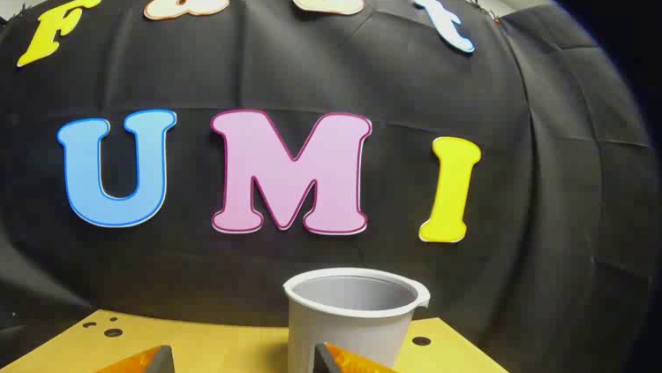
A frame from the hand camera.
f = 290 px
**So how far away from us is the spot at pixel (226, 353) in this picture?**
Around 50.6 cm.

**How far does the spot at pixel (255, 66) lie from the point of view of this shot?**
Around 62.2 cm.

**Which one's nearer, the grey ribbed garbage bin at (351, 335) or the spot at pixel (166, 216)?**
The grey ribbed garbage bin at (351, 335).

**How far does the spot at pixel (226, 353) sit from the grey ribbed garbage bin at (351, 335)?**
Around 38.5 cm.

**Tell me how far into the scene the spot at pixel (294, 72) sits, measured from the camera.**
Around 64.3 cm.

**distance from camera to the spot at pixel (149, 163)?**
Around 54.8 cm.

**Tell me the distance from the viewpoint to the spot at pixel (297, 116).**
Around 64.1 cm.

